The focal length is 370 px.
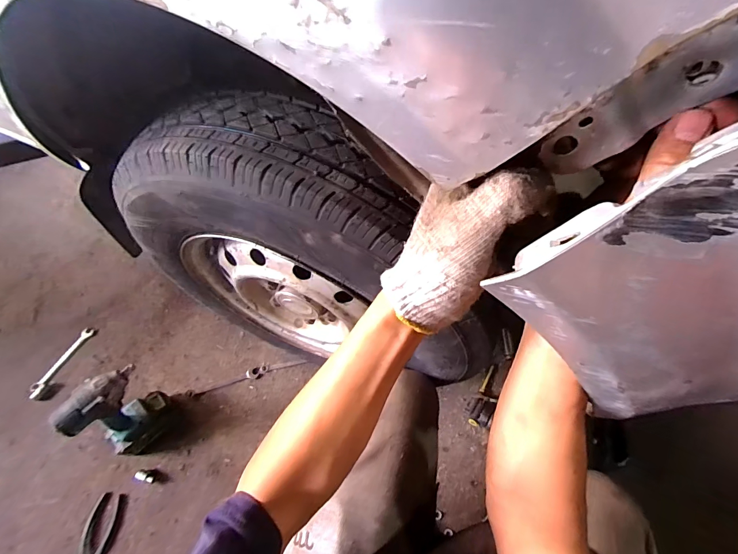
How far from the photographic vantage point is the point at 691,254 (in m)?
0.179

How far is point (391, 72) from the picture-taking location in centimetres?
17.3

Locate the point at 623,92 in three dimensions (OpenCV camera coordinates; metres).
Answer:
(0.132, -0.096, 0.193)

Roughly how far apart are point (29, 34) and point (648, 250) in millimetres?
560

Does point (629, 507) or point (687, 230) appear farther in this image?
point (629, 507)

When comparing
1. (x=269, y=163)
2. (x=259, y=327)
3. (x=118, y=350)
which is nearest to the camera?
(x=269, y=163)

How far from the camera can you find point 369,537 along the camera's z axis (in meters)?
0.453

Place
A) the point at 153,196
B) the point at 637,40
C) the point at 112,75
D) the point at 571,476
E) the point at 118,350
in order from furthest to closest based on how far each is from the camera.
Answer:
the point at 118,350 > the point at 112,75 > the point at 153,196 > the point at 571,476 > the point at 637,40

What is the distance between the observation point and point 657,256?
0.178 meters

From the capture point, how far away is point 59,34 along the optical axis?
1.356 feet

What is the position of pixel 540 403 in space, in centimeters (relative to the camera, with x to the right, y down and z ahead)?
(13.4, 9.9, 29.1)

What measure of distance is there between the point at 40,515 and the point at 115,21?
0.994 metres

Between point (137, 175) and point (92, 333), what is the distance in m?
0.844

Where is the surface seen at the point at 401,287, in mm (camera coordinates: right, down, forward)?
(21, 7, 237)

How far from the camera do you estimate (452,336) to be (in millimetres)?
451

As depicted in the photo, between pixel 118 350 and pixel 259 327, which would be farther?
pixel 118 350

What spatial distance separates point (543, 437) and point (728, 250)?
18.6cm

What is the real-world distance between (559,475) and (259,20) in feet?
1.198

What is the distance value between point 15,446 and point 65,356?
236mm

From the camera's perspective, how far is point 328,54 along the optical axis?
0.176 m

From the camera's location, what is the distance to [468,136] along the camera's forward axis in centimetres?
18.6

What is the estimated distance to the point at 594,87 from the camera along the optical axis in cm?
16.5

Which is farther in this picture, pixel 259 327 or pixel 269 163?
pixel 259 327
